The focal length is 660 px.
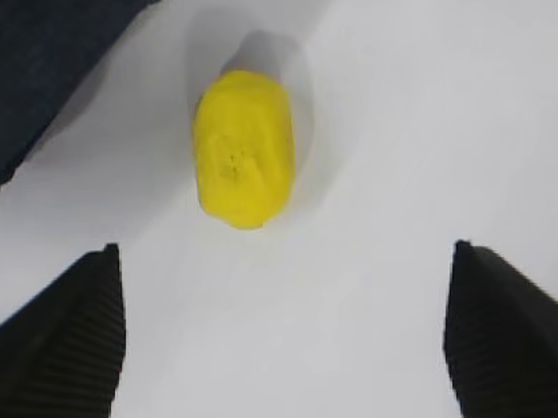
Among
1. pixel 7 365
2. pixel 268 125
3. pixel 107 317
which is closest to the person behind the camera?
pixel 7 365

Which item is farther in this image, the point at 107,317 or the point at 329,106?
the point at 329,106

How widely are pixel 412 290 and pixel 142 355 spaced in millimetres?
128

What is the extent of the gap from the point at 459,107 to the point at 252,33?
0.339 ft

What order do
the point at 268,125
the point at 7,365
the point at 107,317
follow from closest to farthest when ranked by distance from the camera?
the point at 7,365 → the point at 107,317 → the point at 268,125

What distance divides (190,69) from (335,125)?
2.97 inches

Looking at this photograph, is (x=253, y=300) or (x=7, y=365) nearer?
(x=7, y=365)

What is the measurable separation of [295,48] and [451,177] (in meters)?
0.094

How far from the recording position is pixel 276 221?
310 millimetres

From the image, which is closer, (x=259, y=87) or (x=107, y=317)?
(x=107, y=317)

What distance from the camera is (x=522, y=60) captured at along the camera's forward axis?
0.294 metres

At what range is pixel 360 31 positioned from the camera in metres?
0.306

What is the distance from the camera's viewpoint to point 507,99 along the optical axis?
295 millimetres

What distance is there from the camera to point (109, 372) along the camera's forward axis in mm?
115

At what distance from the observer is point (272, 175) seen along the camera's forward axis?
0.838 feet

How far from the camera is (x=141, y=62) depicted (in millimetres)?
321

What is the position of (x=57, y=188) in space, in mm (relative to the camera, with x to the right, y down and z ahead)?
(-108, -10, 326)

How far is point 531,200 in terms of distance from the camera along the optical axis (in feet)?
0.963

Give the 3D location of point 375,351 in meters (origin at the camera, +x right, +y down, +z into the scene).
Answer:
(0.043, 0.063, 0.303)

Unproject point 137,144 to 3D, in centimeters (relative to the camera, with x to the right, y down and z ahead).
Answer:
(-6.8, -3.1, 32.0)

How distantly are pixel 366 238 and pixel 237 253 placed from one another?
0.060m

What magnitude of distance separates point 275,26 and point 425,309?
148 millimetres

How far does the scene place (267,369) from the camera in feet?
1.015
